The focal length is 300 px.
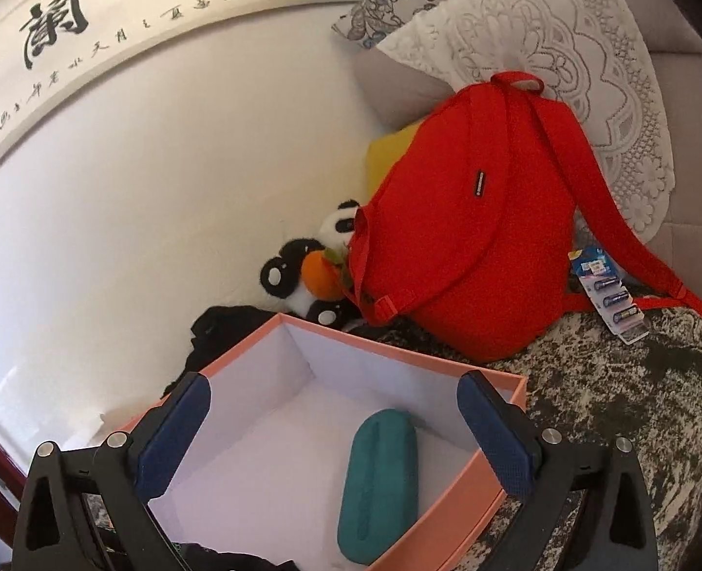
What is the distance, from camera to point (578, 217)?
15.63 inches

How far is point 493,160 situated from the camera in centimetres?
35.6

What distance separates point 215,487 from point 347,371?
0.820 feet

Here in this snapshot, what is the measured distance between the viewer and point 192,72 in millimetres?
533

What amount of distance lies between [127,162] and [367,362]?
67.7 cm

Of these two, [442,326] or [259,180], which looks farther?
[259,180]

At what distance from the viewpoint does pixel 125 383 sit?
1.853 feet

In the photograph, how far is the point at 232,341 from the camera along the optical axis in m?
0.62

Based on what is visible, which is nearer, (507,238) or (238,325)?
(507,238)

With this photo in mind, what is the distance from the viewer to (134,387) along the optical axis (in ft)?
1.89

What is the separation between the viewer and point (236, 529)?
23.9cm

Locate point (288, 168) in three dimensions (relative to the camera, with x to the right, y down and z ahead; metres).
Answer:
(-0.153, -0.290, 0.693)

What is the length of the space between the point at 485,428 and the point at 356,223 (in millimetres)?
392

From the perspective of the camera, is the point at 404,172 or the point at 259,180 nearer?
the point at 404,172

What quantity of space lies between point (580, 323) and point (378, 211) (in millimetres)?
344

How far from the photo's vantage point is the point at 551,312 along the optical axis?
346 mm

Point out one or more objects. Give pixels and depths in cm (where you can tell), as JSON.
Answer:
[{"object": "battery pack", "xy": [609, 294]}, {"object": "red backpack", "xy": [463, 231], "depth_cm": 36.4}, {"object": "pink box", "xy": [443, 523], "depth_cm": 12.3}, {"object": "teal oblong case", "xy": [382, 480], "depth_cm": 22.2}, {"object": "panda plush", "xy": [312, 270], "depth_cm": 54.4}]

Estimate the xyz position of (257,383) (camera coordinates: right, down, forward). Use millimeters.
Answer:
(-132, 139, 397)
